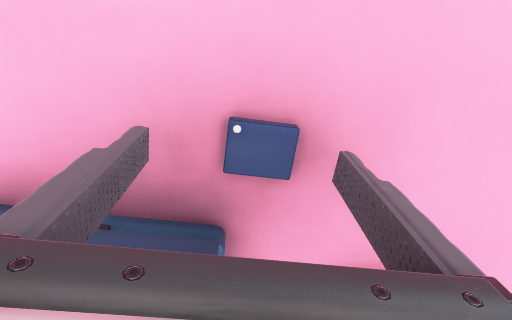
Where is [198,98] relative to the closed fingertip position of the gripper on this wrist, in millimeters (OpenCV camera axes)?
(-36, -43, 19)

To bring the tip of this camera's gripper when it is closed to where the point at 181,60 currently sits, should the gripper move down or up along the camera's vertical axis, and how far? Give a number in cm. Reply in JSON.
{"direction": "up", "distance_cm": 6.8}

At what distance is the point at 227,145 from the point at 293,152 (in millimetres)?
51

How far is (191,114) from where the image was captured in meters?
0.231

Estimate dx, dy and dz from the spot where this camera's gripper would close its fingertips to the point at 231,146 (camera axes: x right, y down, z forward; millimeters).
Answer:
(-11, -7, 20)

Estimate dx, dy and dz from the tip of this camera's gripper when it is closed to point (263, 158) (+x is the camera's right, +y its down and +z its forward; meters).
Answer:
(0.013, 0.002, 0.025)

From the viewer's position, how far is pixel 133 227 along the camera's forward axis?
24.7cm

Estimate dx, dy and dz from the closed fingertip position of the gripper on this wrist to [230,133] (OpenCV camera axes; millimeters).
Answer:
(-11, -16, 16)

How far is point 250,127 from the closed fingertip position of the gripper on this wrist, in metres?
0.026

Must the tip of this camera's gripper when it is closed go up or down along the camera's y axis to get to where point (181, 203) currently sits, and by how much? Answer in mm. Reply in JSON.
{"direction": "down", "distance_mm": 41}

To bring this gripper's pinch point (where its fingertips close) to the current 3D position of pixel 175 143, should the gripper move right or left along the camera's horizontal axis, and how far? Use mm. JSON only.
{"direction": "left", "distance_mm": 56}

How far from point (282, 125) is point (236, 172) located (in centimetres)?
5.1

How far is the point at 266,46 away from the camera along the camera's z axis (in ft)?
0.705

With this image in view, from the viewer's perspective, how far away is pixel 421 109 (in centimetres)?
23.7

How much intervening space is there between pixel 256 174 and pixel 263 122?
0.136ft

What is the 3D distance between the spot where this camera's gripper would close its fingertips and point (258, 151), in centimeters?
2.4

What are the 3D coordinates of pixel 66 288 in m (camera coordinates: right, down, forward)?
(-0.039, 0.026, 0.062)

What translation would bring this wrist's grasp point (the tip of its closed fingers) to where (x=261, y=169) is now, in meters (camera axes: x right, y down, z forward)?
(0.012, 0.011, 0.028)

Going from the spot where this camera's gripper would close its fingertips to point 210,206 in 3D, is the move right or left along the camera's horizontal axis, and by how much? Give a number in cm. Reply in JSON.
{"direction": "left", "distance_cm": 3.2}

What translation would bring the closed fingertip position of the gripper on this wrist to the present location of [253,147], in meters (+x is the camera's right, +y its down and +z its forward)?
(0.006, -0.006, 0.021)
